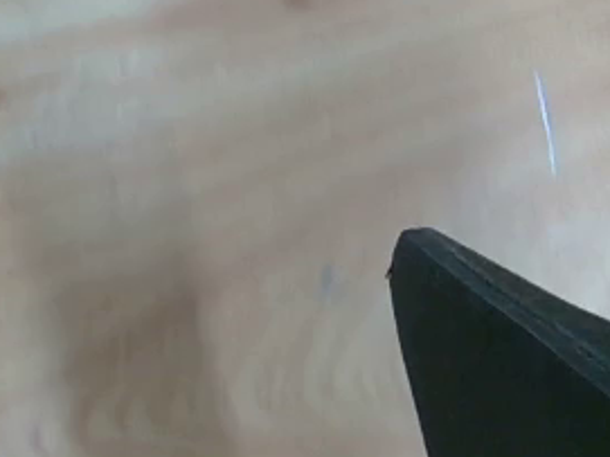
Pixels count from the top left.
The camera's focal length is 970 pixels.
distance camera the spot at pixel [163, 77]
22.7 centimeters
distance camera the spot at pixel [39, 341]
22.3 centimeters
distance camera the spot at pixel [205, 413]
22.7 centimeters
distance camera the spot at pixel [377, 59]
23.4 centimeters
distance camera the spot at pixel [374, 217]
23.3 centimeters
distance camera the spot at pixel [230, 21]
23.0 centimeters
